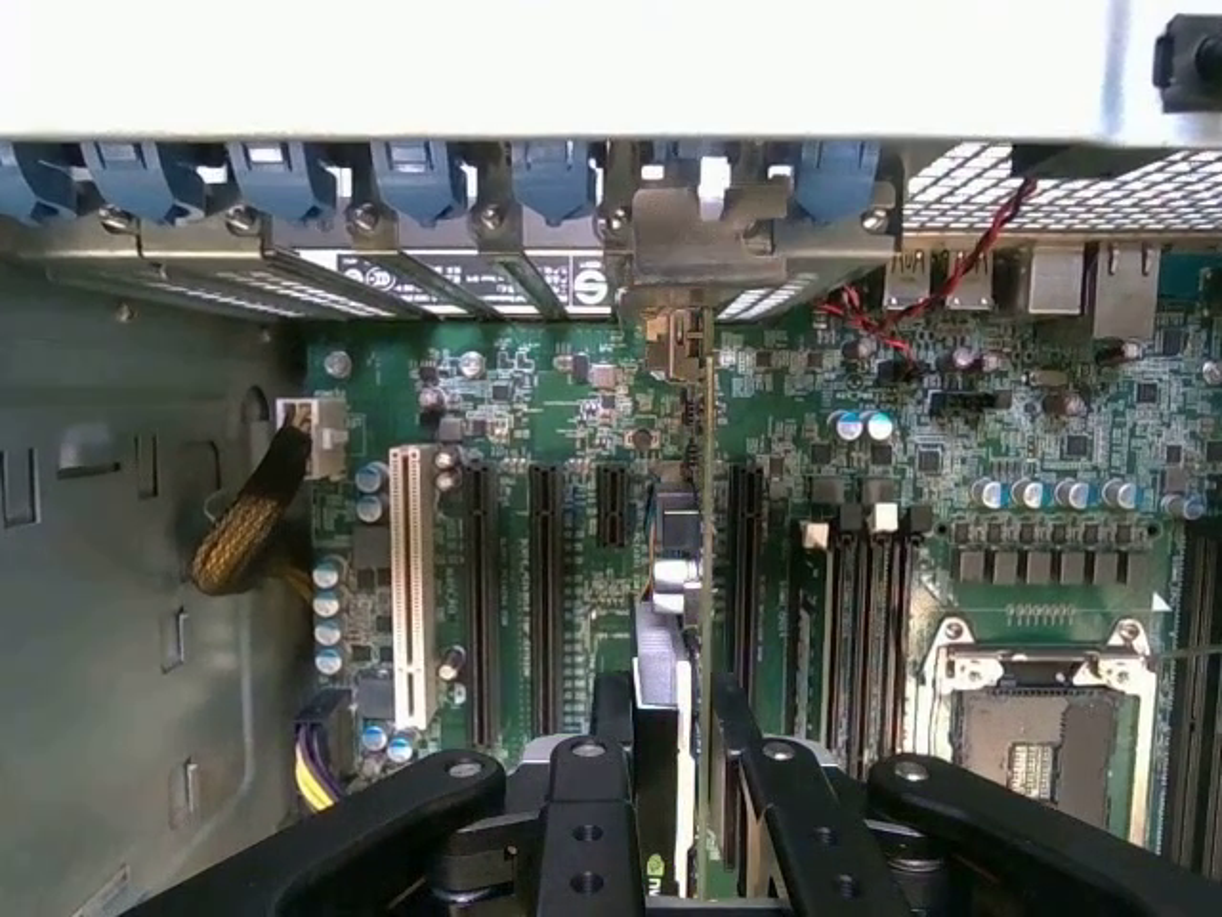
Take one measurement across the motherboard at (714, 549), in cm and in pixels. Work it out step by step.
Actual size ≈ 27.5 cm
Edges: (316, 549), (1188, 549)
Size in the image = 1188 − 316 = 872 px
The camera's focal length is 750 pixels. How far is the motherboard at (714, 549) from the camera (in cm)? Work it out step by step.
Depth = focal length × actual size ÷ size in the image = 750 × 27.5 ÷ 872 = 23.7 cm
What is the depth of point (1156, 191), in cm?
15.2
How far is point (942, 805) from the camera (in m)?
0.093
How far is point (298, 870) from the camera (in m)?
0.078
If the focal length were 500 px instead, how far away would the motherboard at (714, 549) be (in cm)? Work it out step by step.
Depth = focal length × actual size ÷ size in the image = 500 × 27.5 ÷ 872 = 15.8 cm
